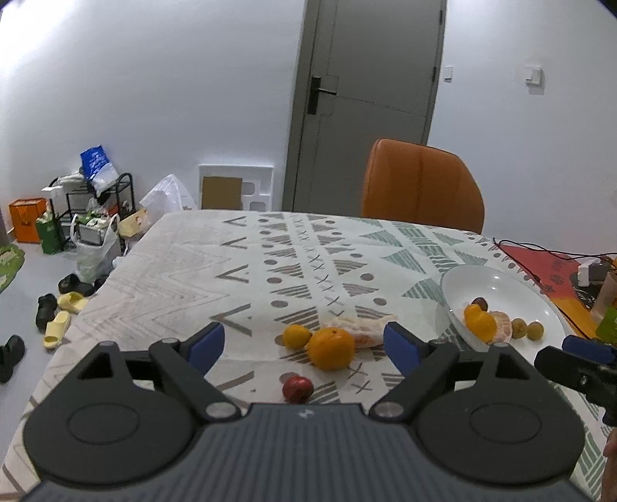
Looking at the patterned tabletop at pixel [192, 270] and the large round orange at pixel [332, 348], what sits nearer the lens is the large round orange.
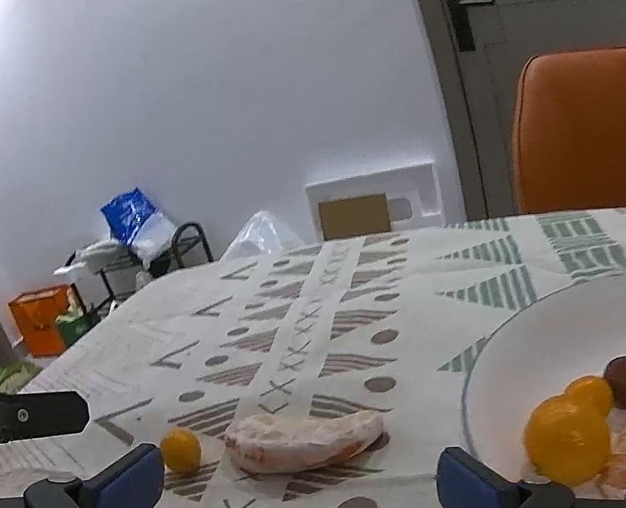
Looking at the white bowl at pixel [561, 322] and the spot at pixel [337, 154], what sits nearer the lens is the white bowl at pixel [561, 322].
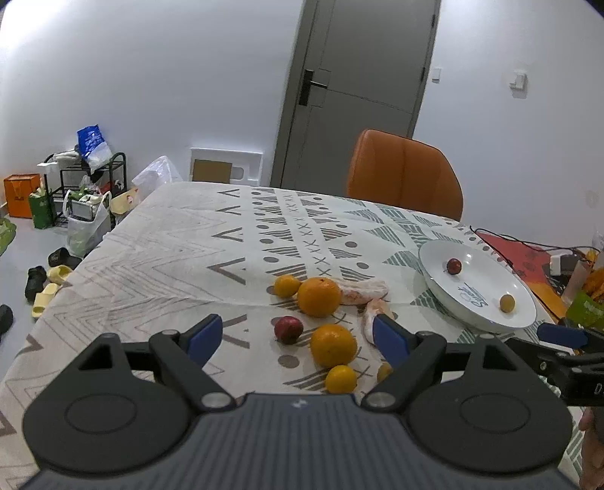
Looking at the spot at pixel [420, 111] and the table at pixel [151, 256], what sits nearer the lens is the table at pixel [151, 256].
